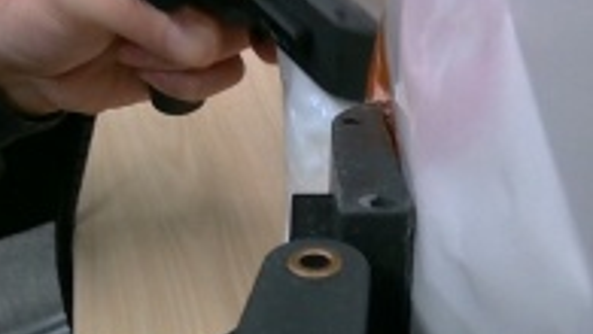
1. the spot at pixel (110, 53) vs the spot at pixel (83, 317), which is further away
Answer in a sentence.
My answer is the spot at pixel (83, 317).
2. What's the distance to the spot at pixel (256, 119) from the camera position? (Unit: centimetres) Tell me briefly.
Depth: 42.4 cm.
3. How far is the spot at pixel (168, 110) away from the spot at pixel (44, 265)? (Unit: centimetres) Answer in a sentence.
They're about 121.0 cm apart.
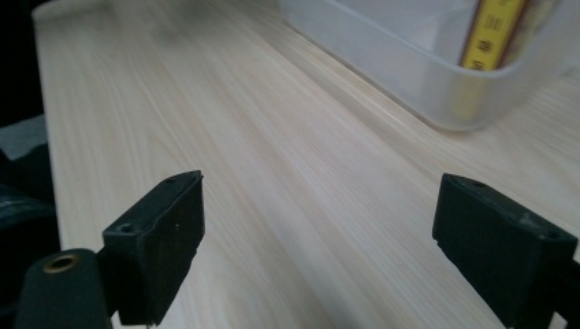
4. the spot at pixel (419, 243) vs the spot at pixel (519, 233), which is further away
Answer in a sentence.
My answer is the spot at pixel (419, 243).
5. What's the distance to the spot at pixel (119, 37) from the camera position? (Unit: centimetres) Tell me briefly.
Depth: 31.9 cm.
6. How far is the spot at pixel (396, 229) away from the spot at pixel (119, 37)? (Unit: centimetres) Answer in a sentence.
They're about 33.7 cm apart.
